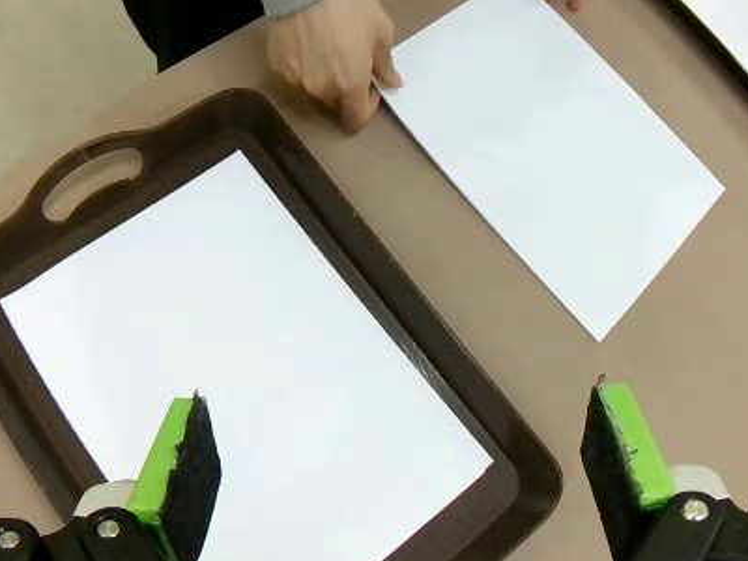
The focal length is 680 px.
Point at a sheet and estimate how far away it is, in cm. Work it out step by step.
Location: (593, 191)
Edge pixels: (435, 23), (663, 266)
Size in the image = √((663 − 435)² + (266 − 23)²) = 333 px
True size ≈ 29.4 cm
Distance = focal length × true size ÷ size in the image = 680 × 29.4 ÷ 333 = 60.0 cm
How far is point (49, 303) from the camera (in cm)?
43.3
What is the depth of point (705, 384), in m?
0.51
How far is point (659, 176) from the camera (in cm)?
57.8
